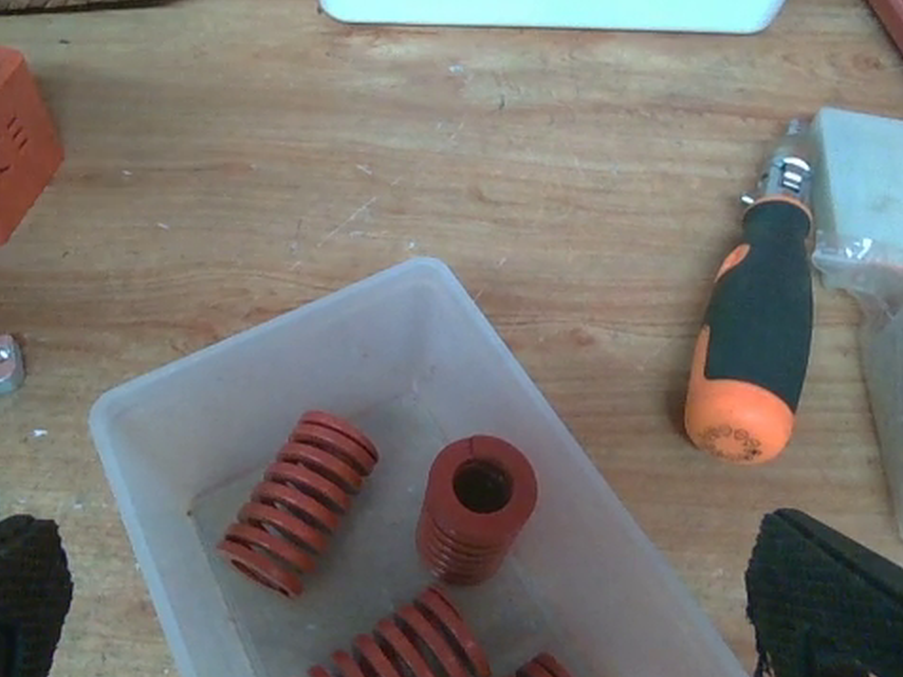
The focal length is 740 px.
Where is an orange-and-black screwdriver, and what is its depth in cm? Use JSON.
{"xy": [754, 342], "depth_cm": 25.1}
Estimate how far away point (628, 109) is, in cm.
36.9
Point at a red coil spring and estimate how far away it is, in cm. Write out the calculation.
Pixel: (277, 537)
Endpoints: (264, 480), (338, 522)
Span in the image = sqrt((338 - 264)^2 + (522 - 480)^2) = 85 px
Actual span: about 2.6 cm
Distance from the camera = focal length * actual span / span in the image = 740 * 2.6 / 85 = 22.6 cm
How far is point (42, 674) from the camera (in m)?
0.091
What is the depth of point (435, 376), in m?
0.253
